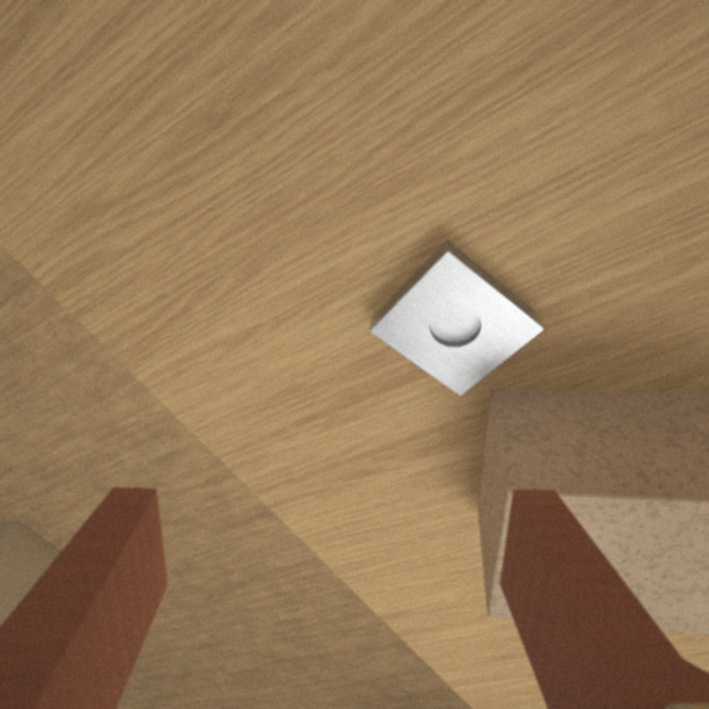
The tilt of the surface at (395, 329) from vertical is 90°.
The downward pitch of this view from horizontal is 54°.
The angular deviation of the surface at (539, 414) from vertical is 0°.
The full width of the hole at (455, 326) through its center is 2.4 cm.
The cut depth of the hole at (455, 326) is 0.5 cm.
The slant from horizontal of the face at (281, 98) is 0°.
